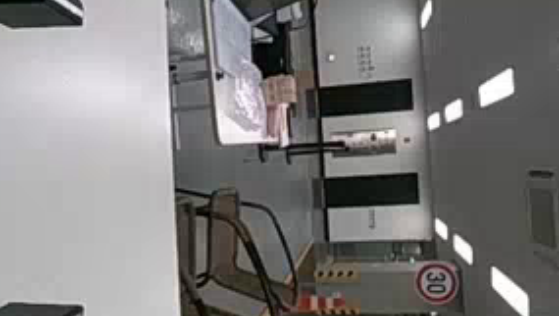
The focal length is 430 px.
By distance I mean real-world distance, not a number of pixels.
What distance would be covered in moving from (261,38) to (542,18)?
3.35m

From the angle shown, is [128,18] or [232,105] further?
[232,105]

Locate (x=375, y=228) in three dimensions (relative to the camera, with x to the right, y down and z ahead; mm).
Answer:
(2058, 1514, 9091)

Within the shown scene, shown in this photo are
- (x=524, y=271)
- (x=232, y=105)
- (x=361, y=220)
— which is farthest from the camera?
(x=361, y=220)

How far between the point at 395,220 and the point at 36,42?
9.16m

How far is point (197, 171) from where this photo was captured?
119.84 inches

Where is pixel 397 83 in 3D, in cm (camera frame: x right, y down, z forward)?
(240.3, -152.1, 869.2)

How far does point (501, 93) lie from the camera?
4.87m

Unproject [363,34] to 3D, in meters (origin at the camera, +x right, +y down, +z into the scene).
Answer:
(1.724, -2.523, 8.706)

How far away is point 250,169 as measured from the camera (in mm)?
4420

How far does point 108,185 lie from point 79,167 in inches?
1.96

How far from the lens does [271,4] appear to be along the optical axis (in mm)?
1431

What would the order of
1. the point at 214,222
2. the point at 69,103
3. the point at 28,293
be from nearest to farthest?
the point at 28,293 < the point at 69,103 < the point at 214,222

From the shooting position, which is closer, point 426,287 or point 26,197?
point 26,197

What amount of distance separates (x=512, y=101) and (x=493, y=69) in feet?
2.37

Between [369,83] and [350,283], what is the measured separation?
4010 millimetres

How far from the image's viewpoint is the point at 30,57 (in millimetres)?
376

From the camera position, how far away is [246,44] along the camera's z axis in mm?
1447

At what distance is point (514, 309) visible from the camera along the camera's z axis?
4.74 meters

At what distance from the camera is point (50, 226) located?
38.2 cm

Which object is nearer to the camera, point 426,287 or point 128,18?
point 128,18

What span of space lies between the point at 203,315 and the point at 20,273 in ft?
2.78

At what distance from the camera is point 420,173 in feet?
29.07
